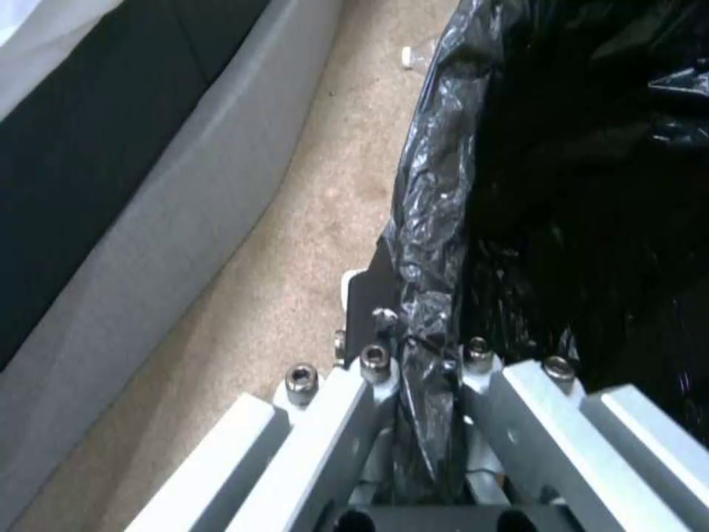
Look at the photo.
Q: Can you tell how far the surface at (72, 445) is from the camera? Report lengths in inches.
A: 18.0
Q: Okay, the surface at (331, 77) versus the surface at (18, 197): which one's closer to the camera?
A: surface at (18, 197)
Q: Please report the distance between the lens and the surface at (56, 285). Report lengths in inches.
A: 13.8
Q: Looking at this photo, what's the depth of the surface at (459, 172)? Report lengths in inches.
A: 4.5
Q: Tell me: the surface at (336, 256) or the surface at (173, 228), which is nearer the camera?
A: surface at (173, 228)
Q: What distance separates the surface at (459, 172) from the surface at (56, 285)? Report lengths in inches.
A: 16.0
